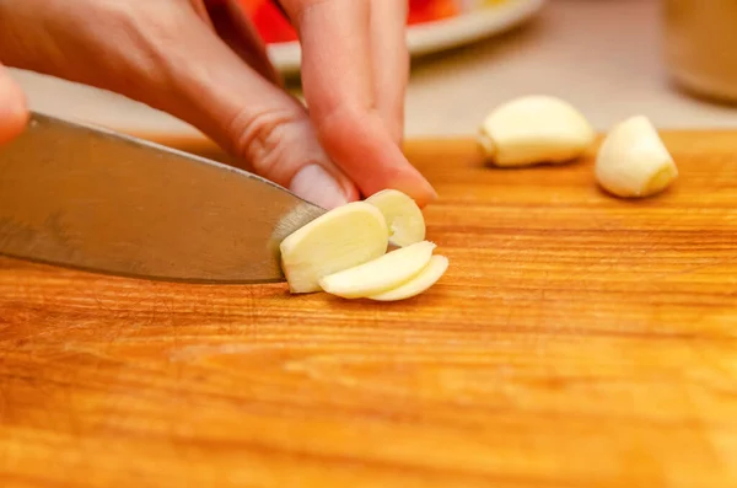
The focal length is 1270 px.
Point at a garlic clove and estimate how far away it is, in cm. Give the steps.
Position in the image: (380, 272)
Endpoints: (327, 291), (435, 246)
Size in pixels = sqrt((435 - 327)**2 + (291 - 246)**2) = 117 px
Real size ~ 2.5 cm
Depth = focal length * real size / size in pixels = 1270 * 2.5 / 117 = 27.1 cm
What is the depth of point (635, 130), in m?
0.314
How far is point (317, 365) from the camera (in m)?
0.252
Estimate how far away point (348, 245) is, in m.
0.276
